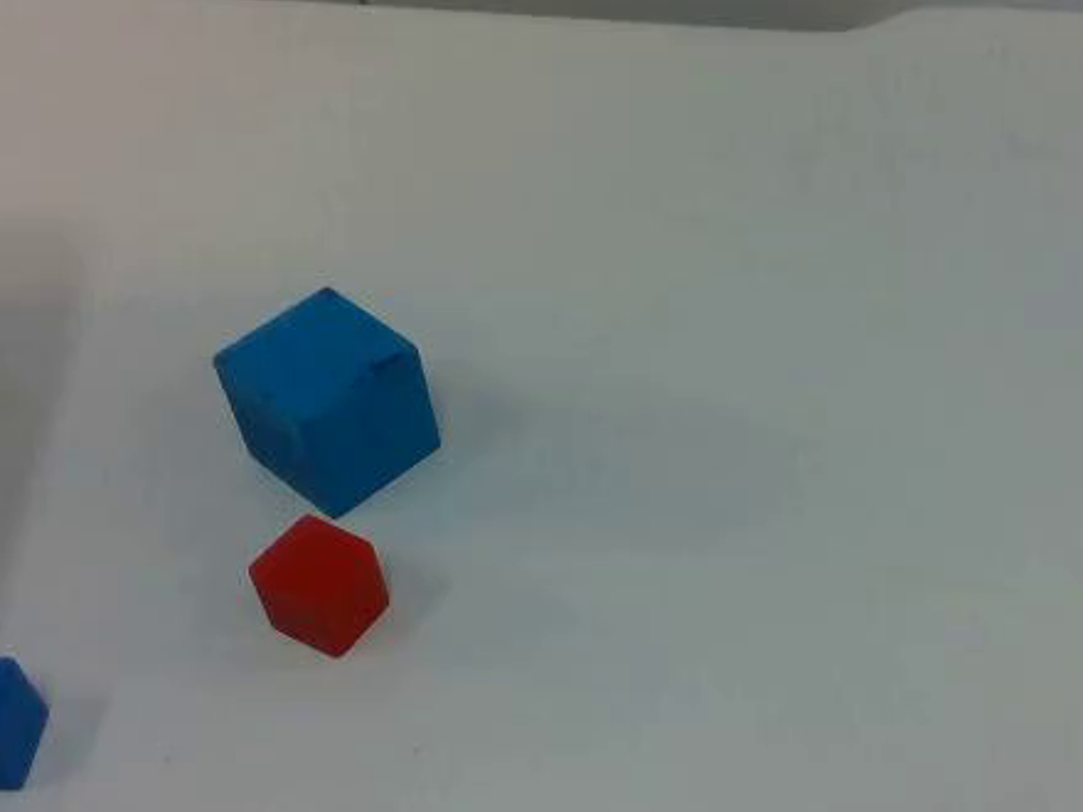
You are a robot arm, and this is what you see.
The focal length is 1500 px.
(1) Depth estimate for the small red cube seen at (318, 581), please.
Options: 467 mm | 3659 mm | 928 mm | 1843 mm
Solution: 467 mm
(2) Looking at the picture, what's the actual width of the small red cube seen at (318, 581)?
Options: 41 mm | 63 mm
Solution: 41 mm
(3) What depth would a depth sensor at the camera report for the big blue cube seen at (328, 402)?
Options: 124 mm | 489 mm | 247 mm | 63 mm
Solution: 489 mm
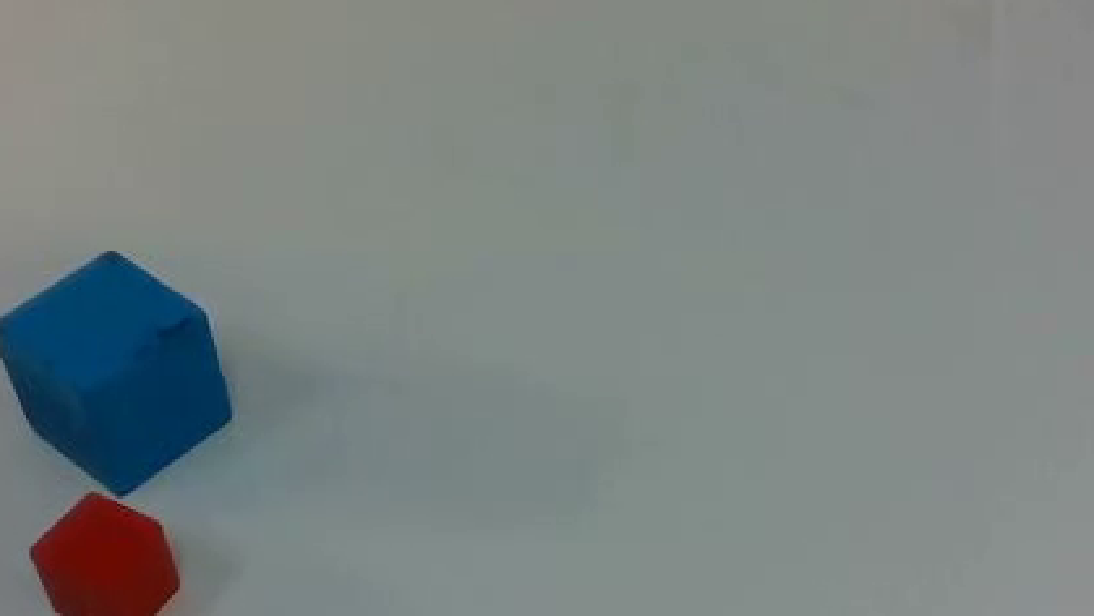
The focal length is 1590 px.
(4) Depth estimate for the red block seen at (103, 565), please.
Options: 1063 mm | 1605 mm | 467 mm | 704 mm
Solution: 467 mm
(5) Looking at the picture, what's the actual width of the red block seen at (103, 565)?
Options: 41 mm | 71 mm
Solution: 41 mm
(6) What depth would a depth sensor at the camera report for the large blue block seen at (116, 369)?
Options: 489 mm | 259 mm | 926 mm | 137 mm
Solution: 489 mm
